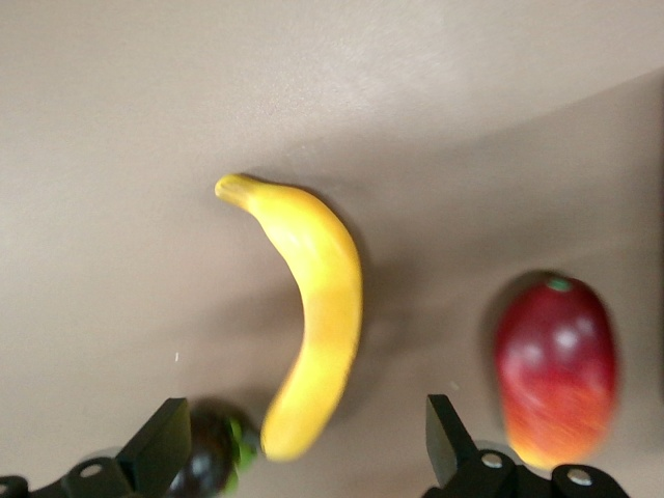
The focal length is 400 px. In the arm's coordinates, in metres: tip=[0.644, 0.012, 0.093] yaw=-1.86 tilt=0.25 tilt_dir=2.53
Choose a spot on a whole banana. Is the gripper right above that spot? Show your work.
Whole banana: pixel (310, 311)
Going straight down, the gripper lands at: (325, 327)
Gap right in the picture ≈ -0.009 m
Gap up in the picture ≈ 0.008 m
Picture right, in the arm's axes = (cos(yaw), sin(yaw)) = (cos(-1.86), sin(-1.86)) = (-0.285, -0.958)
Picture up, in the arm's axes = (-sin(yaw), cos(yaw)) = (0.958, -0.285)
Move = gap right * picture right + gap up * picture up = -0.009 * (-0.285, -0.958) + 0.008 * (0.958, -0.285) = (0.010, 0.006) m
Goal = tip + move = (0.644, 0.012) + (0.010, 0.006) = (0.654, 0.018) m
Distance to move = sqrt(0.010^2 + 0.006^2) = 0.012 m
Lined up (within 0.02 m)? 0.012 < 0.02, so yes
